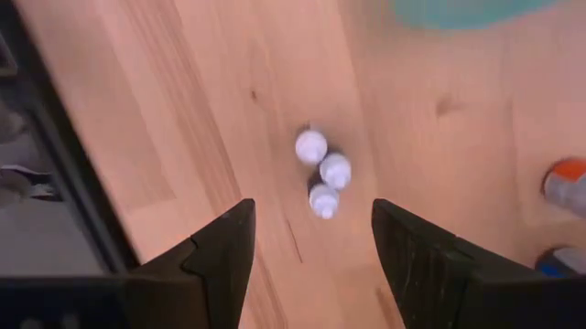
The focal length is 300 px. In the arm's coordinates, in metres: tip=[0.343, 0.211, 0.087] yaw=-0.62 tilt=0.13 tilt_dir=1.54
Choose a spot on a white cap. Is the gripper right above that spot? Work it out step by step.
White cap: at (324, 197)
Spot straight below the gripper: (318, 171)
Gap right in the image ≈ 0.003 m
Gap up in the image ≈ -0.015 m
Image right, in the arm's axes = (cos(yaw), sin(yaw)) = (cos(-0.62), sin(-0.62)) = (0.814, -0.581)
Image up, in the arm's axes = (-sin(yaw), cos(yaw)) = (0.581, 0.814)
Move = gap right × image right + gap up × image up = 0.003 × (0.814, -0.581) + (-0.015) × (0.581, 0.814) = (-0.006, -0.014) m
New position = tip + move = (0.343, 0.211) + (-0.006, -0.014) = (0.337, 0.197) m
Distance to move = √((-0.006)² + (-0.014)²) = 0.015 m
Lined up (within 0.02 m)? 0.015 < 0.02, so yes
